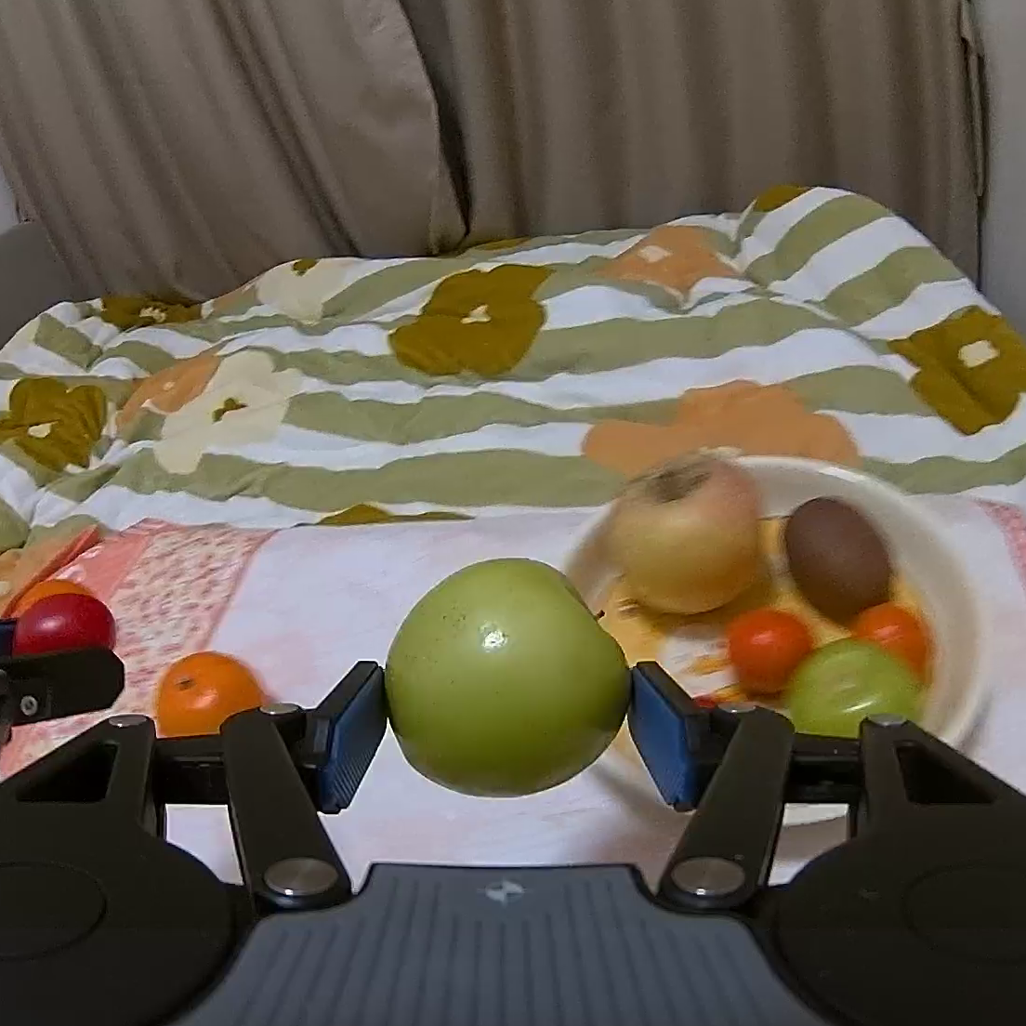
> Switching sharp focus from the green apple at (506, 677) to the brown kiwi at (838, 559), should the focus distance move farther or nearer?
Farther
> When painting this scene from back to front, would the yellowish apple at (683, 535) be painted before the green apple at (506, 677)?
Yes
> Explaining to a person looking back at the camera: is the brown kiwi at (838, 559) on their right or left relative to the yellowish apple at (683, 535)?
Left
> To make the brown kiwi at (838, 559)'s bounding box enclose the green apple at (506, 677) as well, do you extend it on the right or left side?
Left
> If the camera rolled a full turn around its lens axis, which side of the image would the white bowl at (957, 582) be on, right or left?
Right
